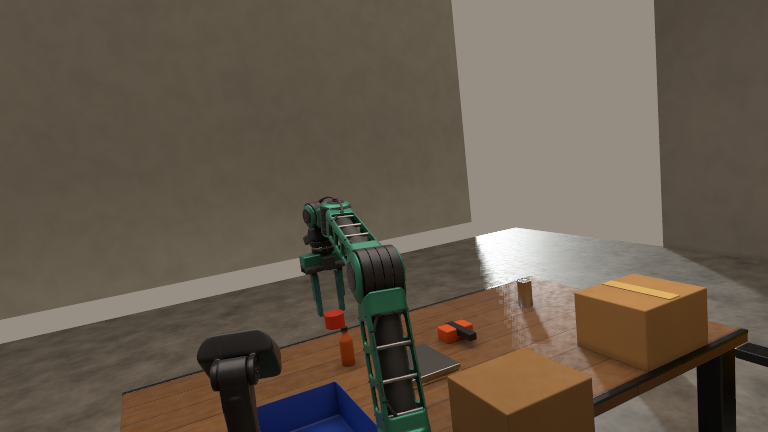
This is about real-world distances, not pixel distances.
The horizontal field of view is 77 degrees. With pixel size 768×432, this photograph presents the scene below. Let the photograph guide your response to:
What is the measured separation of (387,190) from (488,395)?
305.69 inches

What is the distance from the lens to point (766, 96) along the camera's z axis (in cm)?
496.7

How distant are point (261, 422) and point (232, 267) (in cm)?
664.9

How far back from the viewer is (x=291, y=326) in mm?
4892

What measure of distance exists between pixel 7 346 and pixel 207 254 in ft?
9.183

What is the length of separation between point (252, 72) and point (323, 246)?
7119mm

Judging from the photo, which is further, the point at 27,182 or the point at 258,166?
the point at 258,166

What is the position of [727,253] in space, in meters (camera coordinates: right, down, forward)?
(3.949, 0.431, 5.552)

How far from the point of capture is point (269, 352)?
0.615m

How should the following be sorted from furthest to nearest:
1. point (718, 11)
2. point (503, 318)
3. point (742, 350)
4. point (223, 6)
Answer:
point (223, 6) → point (718, 11) → point (742, 350) → point (503, 318)

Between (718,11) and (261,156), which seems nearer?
(718,11)

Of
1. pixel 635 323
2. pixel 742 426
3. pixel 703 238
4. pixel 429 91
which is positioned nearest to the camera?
pixel 635 323

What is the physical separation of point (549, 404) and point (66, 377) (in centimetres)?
450.9

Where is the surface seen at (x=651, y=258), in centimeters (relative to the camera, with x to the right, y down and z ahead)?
(321.9, 51.2, 581.2)

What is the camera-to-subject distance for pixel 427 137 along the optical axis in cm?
929.1

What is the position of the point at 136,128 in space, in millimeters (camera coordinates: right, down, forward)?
(-3612, -1277, 7047)

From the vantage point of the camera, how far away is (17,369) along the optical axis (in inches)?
180.41

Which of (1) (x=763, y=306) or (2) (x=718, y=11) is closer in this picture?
(1) (x=763, y=306)

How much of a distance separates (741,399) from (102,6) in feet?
26.987

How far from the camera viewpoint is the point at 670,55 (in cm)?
575.9

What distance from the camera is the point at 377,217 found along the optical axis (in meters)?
8.922

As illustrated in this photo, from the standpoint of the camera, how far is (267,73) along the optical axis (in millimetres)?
7842

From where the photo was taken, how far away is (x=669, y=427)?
2606 mm
